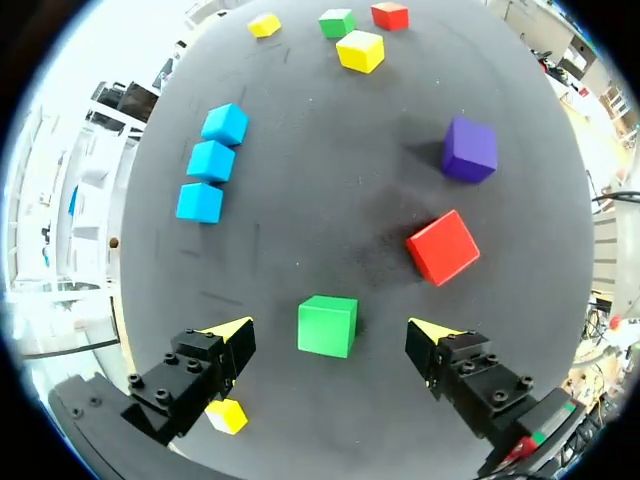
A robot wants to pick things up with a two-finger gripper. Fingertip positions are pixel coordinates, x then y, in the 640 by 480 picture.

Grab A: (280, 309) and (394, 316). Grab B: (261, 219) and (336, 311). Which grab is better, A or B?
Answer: A

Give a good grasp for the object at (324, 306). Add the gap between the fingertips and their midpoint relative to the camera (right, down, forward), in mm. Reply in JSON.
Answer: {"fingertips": [[296, 315], [371, 324]], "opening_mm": 51, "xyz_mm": [2, 50, 131]}

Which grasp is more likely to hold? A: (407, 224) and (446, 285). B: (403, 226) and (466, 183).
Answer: A

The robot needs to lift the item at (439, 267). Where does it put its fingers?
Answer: [[400, 271], [469, 227]]

